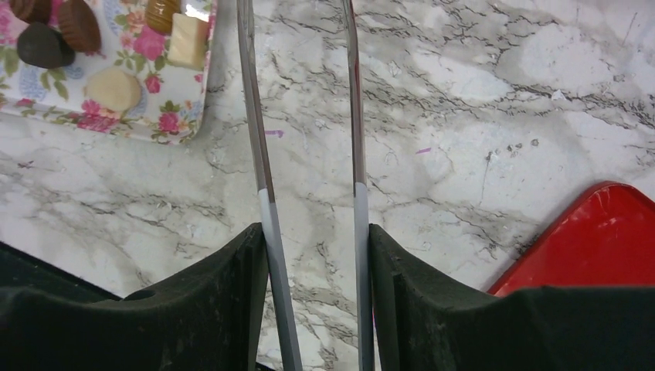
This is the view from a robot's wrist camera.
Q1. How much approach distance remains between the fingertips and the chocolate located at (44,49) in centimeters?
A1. 14.8 centimetres.

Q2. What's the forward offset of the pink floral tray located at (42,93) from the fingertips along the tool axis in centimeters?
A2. 14.7 centimetres.

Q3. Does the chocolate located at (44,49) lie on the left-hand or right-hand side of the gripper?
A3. Left.

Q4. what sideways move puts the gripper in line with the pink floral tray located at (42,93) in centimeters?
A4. Left: 22.5 centimetres.

